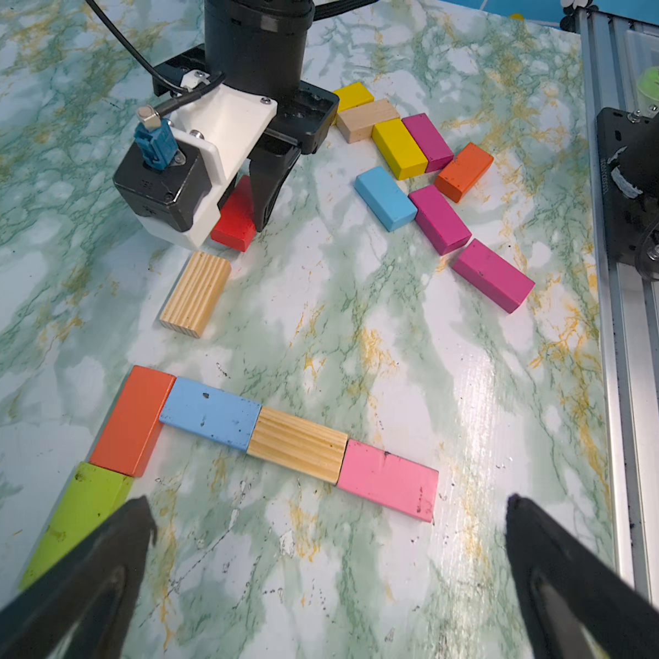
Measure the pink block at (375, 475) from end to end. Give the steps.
Actual span ≈ 5.9 cm
Edge pixels: (343, 463), (435, 497)
Span in pixels = sqrt((435 - 343)^2 + (497 - 463)^2) = 98 px
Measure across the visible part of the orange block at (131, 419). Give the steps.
Actual span ≈ 3.3 cm
Edge pixels: (112, 411), (159, 431)
Span in pixels = sqrt((159 - 112)^2 + (431 - 411)^2) = 51 px
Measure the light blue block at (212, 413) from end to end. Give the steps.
Actual span ≈ 5.9 cm
Edge pixels: (168, 398), (253, 428)
Span in pixels = sqrt((253 - 168)^2 + (428 - 398)^2) = 90 px
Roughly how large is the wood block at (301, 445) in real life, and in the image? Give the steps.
Actual span ≈ 5.8 cm
Edge pixels: (255, 429), (342, 459)
Span in pixels = sqrt((342 - 255)^2 + (459 - 429)^2) = 92 px
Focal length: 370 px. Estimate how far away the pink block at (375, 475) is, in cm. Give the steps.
Distance from the camera = focal length * actual span / span in pixels = 370 * 5.9 / 98 = 22.3 cm
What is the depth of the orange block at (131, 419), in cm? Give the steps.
Distance from the camera = focal length * actual span / span in pixels = 370 * 3.3 / 51 = 23.9 cm
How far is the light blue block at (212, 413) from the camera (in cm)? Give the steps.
Distance from the camera = focal length * actual span / span in pixels = 370 * 5.9 / 90 = 24.3 cm
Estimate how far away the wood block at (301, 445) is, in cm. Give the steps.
Distance from the camera = focal length * actual span / span in pixels = 370 * 5.8 / 92 = 23.3 cm
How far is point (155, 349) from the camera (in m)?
0.269
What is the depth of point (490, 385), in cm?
27.6
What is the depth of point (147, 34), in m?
0.431
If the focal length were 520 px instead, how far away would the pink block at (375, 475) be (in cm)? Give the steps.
Distance from the camera = focal length * actual span / span in pixels = 520 * 5.9 / 98 = 31.3 cm
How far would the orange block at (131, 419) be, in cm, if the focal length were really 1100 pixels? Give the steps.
Distance from the camera = focal length * actual span / span in pixels = 1100 * 3.3 / 51 = 71.2 cm
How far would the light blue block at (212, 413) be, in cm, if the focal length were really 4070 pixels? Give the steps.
Distance from the camera = focal length * actual span / span in pixels = 4070 * 5.9 / 90 = 266.8 cm
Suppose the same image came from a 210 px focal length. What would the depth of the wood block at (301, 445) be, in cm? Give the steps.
Distance from the camera = focal length * actual span / span in pixels = 210 * 5.8 / 92 = 13.2 cm
